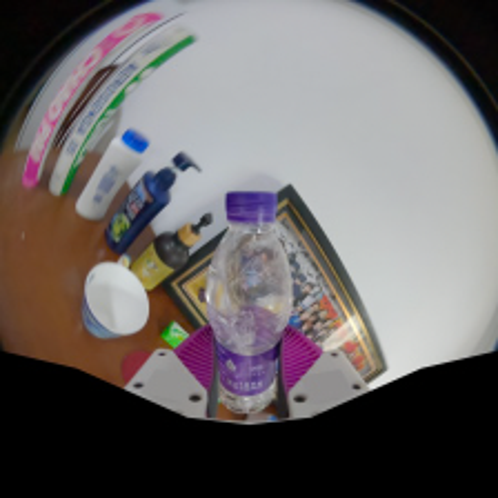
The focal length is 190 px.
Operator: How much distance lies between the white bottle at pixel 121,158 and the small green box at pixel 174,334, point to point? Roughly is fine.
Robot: 33 centimetres.
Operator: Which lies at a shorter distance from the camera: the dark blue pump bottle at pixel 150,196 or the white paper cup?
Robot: The white paper cup.
